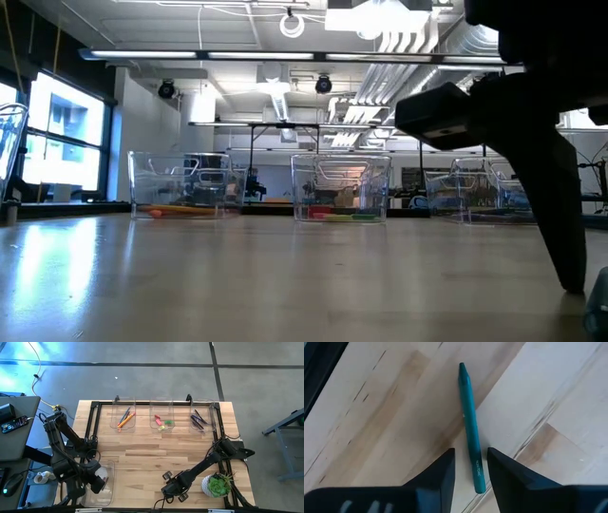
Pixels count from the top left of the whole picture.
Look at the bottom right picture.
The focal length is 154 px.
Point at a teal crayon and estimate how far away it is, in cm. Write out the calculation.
Position in the image: (469, 423)
Opposite edges: (461, 362), (480, 493)
Size in the image = √((480 − 461)² + (493 − 362)²) = 132 px
Physical size ≈ 8.4 cm
Distance = focal length × physical size ÷ size in the image = 154 × 8.4 ÷ 132 = 9.8 cm
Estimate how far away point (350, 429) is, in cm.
9.8
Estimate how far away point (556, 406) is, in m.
0.092
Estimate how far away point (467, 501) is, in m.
0.105
